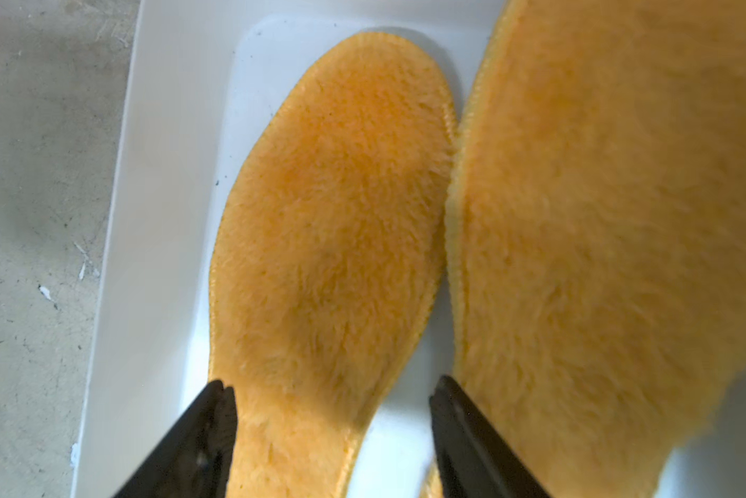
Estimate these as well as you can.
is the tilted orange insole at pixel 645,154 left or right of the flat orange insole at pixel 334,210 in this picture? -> right
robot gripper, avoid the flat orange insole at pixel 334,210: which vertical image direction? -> down
